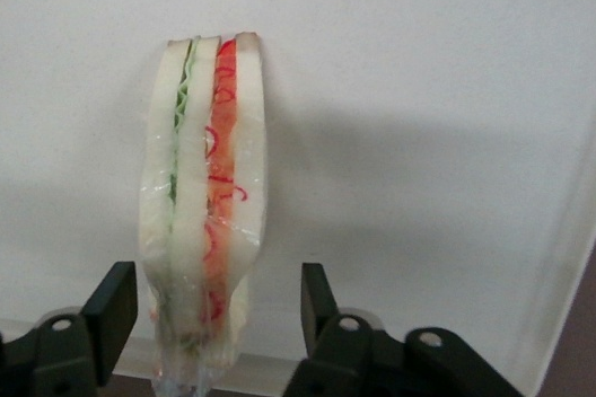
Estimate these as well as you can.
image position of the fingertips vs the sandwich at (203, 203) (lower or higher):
lower
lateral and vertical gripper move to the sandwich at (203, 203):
left: 0.7 centimetres, up: 2.6 centimetres
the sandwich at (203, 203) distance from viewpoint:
17.1 centimetres
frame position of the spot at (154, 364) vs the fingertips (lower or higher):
lower
